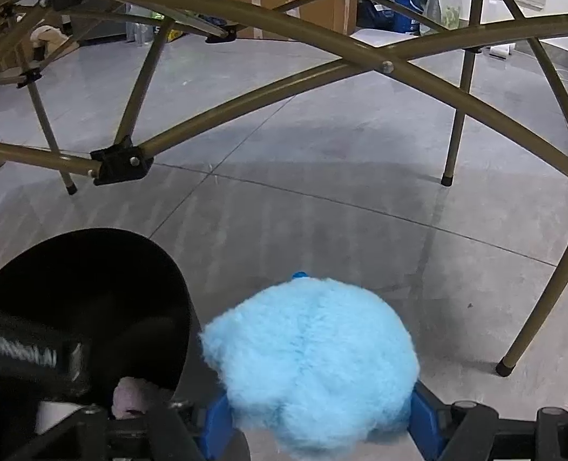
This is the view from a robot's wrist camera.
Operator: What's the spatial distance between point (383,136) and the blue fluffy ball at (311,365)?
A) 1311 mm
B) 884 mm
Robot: B
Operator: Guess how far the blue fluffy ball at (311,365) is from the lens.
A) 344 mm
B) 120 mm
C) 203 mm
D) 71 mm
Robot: B
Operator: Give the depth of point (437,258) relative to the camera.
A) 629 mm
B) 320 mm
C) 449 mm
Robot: A
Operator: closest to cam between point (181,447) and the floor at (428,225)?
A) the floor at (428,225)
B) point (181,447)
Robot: B
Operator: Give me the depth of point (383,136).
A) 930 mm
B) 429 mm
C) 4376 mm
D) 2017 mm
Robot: A
